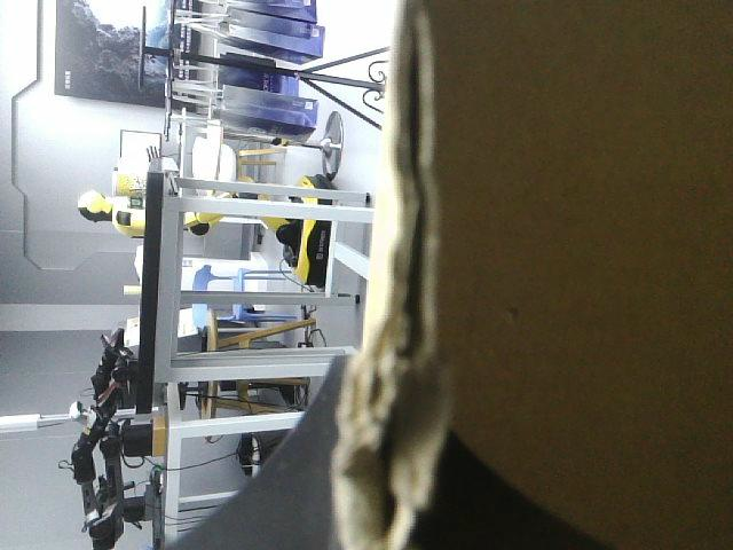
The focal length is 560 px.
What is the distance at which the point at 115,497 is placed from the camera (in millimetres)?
2227

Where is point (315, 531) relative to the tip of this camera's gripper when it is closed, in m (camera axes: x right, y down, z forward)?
(-0.007, -0.001, -0.059)

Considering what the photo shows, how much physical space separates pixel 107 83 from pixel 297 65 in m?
2.424

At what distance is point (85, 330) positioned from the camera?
5.299 metres

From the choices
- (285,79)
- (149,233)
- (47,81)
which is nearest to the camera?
(149,233)

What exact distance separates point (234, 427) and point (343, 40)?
2117 millimetres

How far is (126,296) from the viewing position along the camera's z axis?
5.325m

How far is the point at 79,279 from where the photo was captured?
512.1cm

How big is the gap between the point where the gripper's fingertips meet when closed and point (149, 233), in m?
2.083

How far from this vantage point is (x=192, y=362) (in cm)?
244.8

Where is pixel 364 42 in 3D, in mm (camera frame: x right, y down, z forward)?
(14, -1148, 3198)

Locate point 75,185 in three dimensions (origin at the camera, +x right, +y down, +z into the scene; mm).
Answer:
(-2384, -514, 4746)

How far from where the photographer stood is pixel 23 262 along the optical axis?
486.2cm

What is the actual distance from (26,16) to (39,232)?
169.4cm

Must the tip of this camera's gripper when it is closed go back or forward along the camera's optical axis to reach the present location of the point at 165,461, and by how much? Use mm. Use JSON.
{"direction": "forward", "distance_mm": 2144}

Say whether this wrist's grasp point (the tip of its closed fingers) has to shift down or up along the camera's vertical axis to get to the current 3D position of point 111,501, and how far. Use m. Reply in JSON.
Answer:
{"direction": "down", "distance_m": 0.953}

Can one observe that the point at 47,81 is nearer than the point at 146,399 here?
No

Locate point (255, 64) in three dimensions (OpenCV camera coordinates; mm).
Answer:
(-526, -903, 2817)

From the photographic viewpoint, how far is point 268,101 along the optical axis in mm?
2651

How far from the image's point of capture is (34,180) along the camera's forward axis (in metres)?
4.656

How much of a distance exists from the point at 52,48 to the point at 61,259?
1.735 meters

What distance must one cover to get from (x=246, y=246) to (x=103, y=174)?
1.661 metres

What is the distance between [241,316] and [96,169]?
178.1 centimetres

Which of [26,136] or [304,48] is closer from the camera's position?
[304,48]

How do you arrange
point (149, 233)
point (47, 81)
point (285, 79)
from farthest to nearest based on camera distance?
point (47, 81) > point (285, 79) > point (149, 233)

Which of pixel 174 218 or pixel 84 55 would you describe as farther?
pixel 84 55

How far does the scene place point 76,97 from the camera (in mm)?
4567
